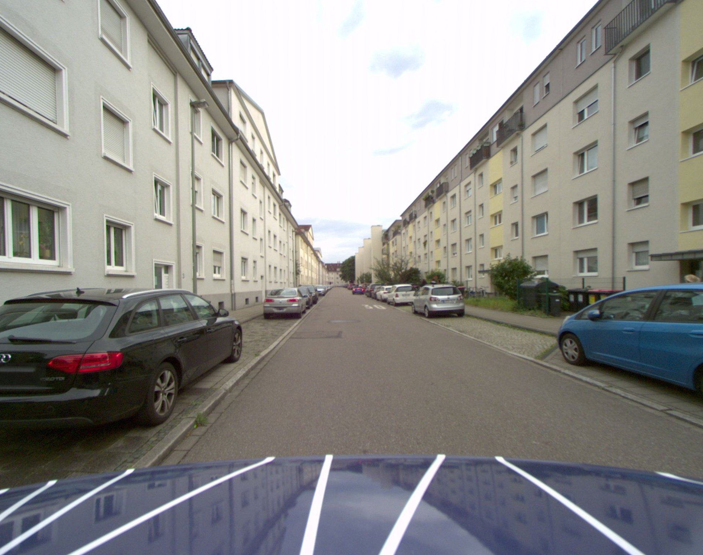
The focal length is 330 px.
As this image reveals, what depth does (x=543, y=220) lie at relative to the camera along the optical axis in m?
22.8

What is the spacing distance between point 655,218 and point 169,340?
18.6 meters

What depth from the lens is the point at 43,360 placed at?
2613mm

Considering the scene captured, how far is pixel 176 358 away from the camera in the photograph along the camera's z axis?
3.81 metres

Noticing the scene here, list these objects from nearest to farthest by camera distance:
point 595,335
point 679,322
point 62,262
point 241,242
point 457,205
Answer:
point 679,322, point 595,335, point 62,262, point 241,242, point 457,205

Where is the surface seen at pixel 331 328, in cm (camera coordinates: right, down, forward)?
(-78, 194, 1242)

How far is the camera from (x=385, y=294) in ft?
96.5

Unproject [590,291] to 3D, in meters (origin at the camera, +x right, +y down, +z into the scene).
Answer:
(10.47, 0.64, 15.32)

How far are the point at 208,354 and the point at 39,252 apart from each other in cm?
540

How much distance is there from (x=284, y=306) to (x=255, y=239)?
11.0 metres

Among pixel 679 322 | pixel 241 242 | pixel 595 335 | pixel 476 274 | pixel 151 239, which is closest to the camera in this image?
pixel 679 322

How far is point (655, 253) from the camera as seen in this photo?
48.3 feet

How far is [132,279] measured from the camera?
30.7ft

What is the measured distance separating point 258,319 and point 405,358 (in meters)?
9.75

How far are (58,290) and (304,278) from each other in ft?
175

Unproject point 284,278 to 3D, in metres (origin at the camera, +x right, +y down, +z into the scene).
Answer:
(-7.75, 0.08, 37.27)

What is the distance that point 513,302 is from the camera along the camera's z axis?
18.3 m

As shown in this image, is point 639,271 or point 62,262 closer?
point 62,262

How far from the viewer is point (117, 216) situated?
29.2 feet

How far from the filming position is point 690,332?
4700 mm

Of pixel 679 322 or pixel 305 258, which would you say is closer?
pixel 679 322

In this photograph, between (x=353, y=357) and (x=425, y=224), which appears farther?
(x=425, y=224)

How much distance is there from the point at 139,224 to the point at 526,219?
2368 centimetres
